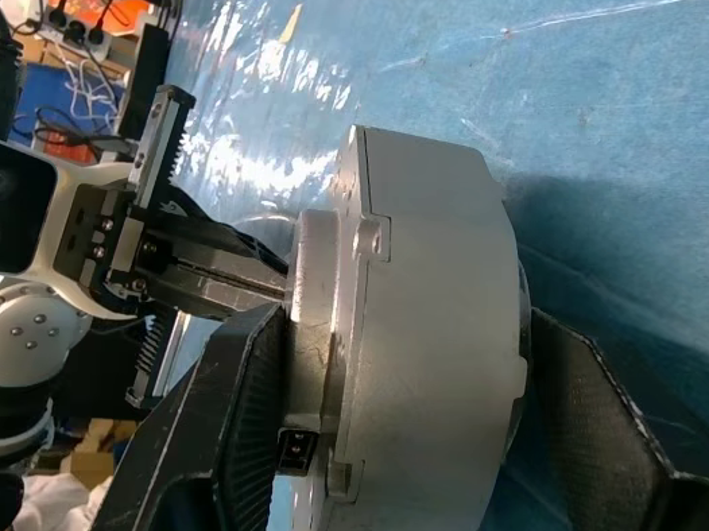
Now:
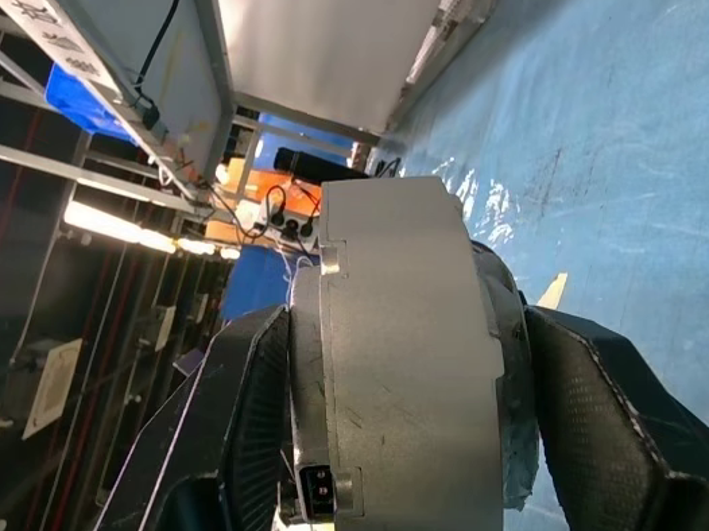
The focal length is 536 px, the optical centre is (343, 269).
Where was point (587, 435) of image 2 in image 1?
on the gripper
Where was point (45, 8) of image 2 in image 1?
out of view
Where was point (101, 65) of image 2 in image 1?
out of view
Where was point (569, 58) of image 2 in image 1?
out of view
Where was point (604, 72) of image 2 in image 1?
out of view
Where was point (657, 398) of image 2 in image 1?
on the gripper
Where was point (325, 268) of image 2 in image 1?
moved
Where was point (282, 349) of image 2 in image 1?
on the gripper
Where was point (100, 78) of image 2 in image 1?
out of view
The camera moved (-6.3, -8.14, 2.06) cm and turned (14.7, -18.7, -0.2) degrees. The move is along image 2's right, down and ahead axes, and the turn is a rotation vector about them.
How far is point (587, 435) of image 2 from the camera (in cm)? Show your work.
In image 1: it moves with the camera, so can't triangulate
Depth ~ 7.5 cm
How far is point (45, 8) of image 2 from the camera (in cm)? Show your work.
In image 1: out of view, so can't triangulate
Depth ~ 40.2 cm
